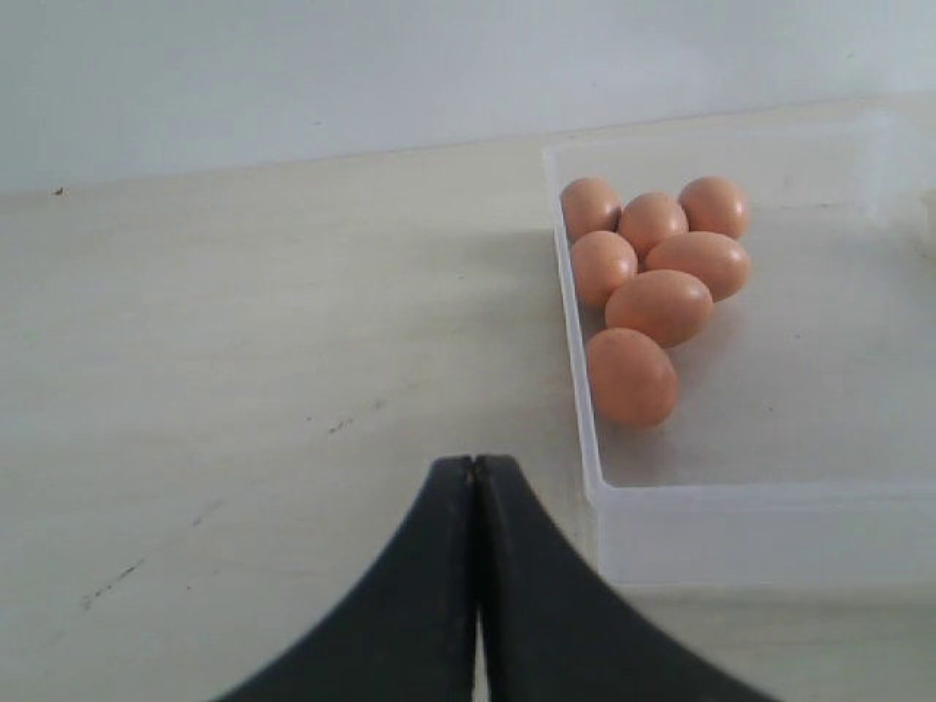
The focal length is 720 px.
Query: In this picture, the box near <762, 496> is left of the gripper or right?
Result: right
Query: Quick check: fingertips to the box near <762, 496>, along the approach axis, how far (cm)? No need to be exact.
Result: 10 centimeters
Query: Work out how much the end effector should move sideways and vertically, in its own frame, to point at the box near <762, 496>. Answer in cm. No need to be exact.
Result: right: 10 centimeters and down: 7 centimeters
